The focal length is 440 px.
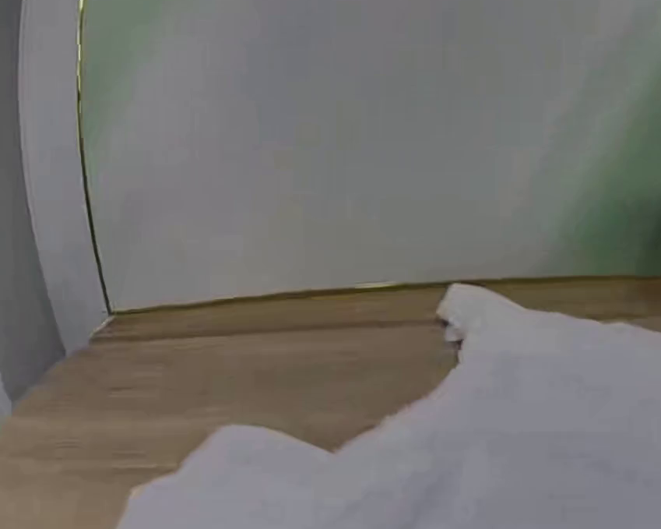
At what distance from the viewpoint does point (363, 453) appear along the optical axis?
0.261m

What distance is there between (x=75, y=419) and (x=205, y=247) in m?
0.286

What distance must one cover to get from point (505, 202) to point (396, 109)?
0.191 metres

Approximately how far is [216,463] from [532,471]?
20.9 centimetres

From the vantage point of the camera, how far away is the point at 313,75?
1.746 feet

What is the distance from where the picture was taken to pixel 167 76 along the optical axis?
0.533m

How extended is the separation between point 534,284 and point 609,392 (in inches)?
12.17

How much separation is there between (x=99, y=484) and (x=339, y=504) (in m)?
0.188

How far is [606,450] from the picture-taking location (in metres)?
0.227

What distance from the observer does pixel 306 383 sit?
0.383 m

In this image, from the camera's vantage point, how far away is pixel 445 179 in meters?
0.560

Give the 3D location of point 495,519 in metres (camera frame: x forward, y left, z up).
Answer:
(0.199, -0.084, -0.138)

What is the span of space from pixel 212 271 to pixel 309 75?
27.8 cm

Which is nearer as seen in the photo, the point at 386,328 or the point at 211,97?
the point at 386,328

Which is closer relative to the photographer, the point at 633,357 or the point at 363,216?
the point at 633,357

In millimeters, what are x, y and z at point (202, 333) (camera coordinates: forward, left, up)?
(516, 154, -75)

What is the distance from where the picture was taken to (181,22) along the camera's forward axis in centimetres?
51.5

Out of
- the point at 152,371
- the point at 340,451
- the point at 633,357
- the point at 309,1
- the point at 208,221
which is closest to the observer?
the point at 340,451

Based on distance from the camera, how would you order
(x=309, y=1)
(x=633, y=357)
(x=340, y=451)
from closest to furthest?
(x=340, y=451)
(x=633, y=357)
(x=309, y=1)

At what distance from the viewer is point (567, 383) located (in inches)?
11.58

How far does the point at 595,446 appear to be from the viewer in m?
0.233

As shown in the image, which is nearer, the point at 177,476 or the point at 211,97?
the point at 177,476

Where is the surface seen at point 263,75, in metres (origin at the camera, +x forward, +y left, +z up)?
(0.534, 0.093, 0.234)
